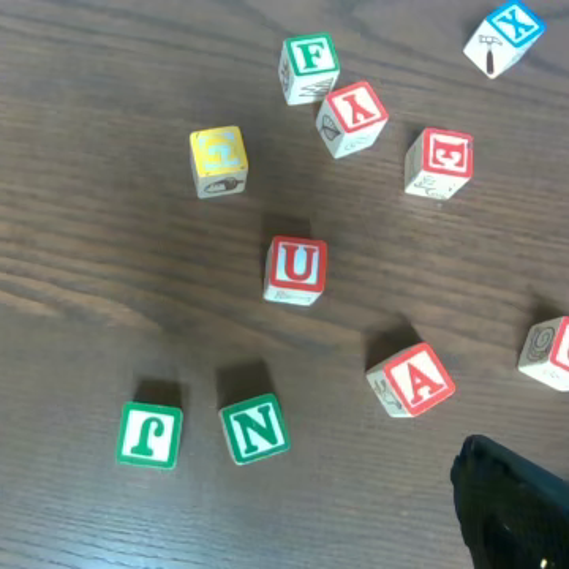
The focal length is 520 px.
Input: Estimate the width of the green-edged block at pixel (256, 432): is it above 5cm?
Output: no
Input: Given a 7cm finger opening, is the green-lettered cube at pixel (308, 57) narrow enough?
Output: yes
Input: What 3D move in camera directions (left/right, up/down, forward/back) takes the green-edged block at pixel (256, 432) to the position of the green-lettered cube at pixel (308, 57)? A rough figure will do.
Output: 4cm to the right, 22cm up and 6cm forward
